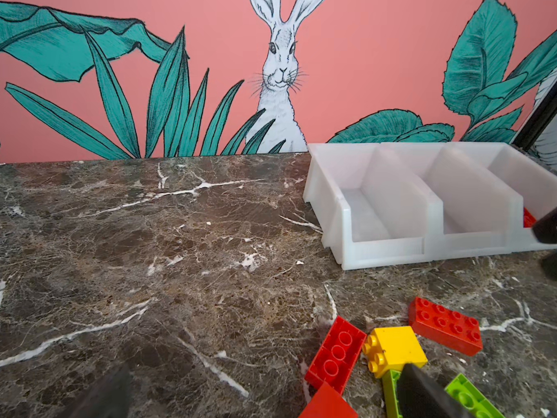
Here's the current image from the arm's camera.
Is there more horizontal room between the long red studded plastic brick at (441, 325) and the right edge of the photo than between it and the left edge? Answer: no
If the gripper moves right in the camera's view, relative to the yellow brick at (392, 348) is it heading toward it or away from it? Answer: toward it
